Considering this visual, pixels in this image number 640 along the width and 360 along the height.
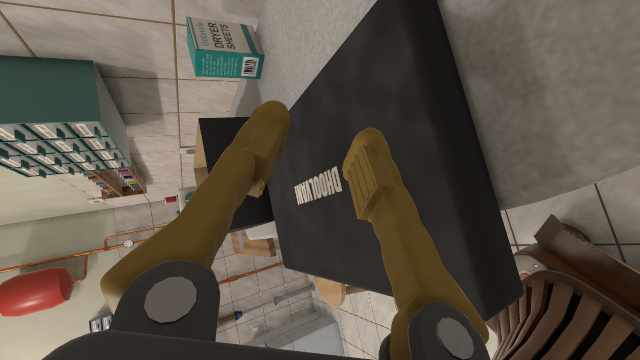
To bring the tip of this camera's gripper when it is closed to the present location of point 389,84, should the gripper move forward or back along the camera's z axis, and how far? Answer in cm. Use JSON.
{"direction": "forward", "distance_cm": 3.6}

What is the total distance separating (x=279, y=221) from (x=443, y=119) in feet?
0.983

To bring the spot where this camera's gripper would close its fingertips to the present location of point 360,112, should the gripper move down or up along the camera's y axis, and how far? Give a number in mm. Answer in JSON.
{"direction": "up", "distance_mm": 31}

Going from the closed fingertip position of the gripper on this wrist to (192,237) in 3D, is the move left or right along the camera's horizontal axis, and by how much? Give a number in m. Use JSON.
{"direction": "left", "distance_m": 0.031}

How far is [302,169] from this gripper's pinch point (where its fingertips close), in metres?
0.170

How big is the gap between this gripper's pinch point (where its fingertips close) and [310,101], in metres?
0.143

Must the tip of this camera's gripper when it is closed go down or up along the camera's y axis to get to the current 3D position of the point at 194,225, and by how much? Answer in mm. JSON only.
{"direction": "down", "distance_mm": 31}

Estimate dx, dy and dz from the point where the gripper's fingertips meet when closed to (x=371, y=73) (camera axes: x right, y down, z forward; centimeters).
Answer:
(3.7, -5.4, 4.9)

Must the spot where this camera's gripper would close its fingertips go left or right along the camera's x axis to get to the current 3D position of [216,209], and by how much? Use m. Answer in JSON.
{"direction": "left", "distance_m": 0.028}

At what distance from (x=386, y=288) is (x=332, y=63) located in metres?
0.186

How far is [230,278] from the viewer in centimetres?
231.6

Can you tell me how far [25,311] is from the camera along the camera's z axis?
1.630 meters

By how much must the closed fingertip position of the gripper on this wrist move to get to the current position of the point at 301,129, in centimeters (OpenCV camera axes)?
(-1.9, -3.6, 15.7)

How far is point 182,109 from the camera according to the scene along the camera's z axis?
33.90 inches

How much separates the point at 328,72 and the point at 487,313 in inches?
7.99

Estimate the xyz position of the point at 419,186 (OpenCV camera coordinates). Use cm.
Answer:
(6.1, 0.4, 16.1)

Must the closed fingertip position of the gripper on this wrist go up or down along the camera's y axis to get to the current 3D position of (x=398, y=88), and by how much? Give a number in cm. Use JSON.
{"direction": "up", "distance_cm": 3.7}

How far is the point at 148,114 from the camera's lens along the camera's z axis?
2.762 feet

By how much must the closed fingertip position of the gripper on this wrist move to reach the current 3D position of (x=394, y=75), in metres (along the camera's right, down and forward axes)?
(0.048, -0.046, 0.032)

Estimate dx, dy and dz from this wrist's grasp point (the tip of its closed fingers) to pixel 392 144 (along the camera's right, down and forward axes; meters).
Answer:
(0.049, -0.004, 0.042)
